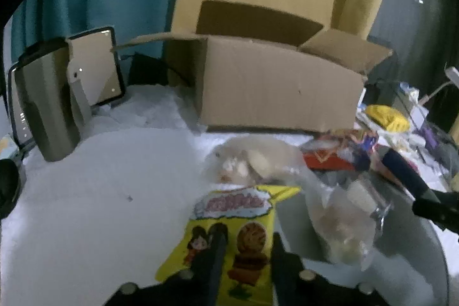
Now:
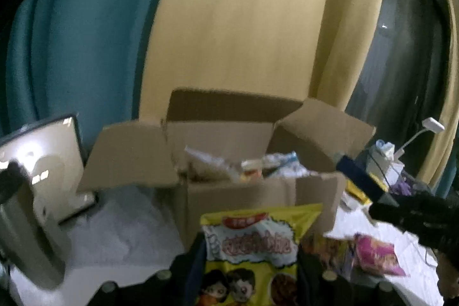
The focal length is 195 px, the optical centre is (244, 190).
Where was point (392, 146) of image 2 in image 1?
[416, 90]
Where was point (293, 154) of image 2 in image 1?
hidden
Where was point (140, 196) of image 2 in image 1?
[165, 91]
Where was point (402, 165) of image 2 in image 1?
[427, 111]
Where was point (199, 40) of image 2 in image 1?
out of view
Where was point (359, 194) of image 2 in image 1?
[381, 120]
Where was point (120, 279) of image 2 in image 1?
[129, 141]
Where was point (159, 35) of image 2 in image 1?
out of view
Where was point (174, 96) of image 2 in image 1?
[203, 7]
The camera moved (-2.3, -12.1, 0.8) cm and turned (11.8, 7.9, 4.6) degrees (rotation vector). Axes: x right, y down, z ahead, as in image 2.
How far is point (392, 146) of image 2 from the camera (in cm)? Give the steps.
In image 1: (416, 90)
Lens distortion: too large to triangulate
Depth by eye ≈ 48.1 cm
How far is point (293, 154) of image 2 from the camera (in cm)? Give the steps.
In image 1: hidden, so can't triangulate
Depth by eye ≈ 40.6 cm
